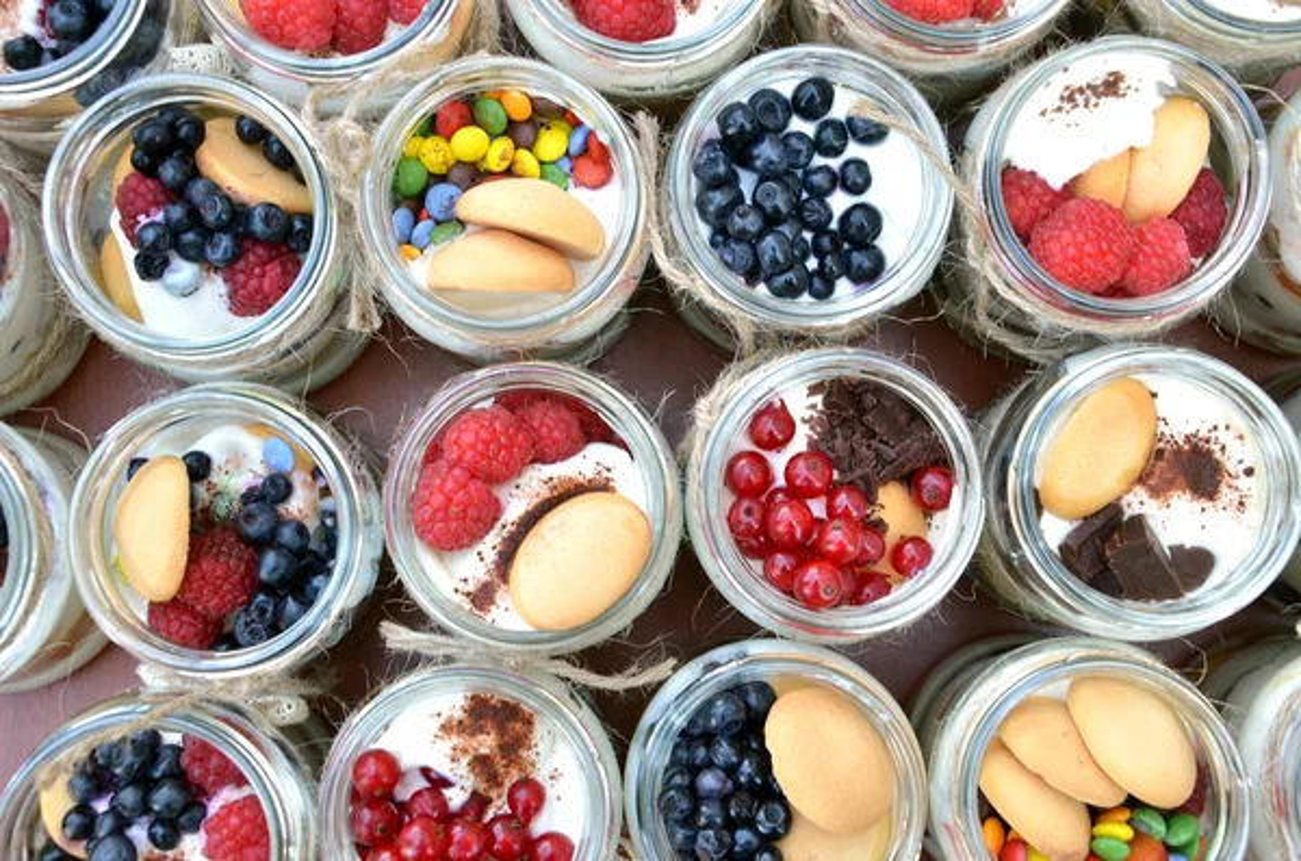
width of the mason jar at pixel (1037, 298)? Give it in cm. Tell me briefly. 7.5 cm
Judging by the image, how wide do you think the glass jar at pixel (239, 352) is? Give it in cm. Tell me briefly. Around 7.2 cm across.
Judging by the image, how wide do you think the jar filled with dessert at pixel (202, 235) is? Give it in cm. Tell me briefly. Roughly 7.2 cm.
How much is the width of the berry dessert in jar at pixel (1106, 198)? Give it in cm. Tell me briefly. Around 7.6 cm, I'd say.
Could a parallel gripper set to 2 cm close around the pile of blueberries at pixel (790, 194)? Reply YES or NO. NO.
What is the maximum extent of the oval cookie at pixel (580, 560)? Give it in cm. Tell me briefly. Roughly 3.8 cm at its longest.
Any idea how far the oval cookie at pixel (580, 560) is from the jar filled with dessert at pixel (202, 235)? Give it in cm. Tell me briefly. Around 12.5 cm, point to point.
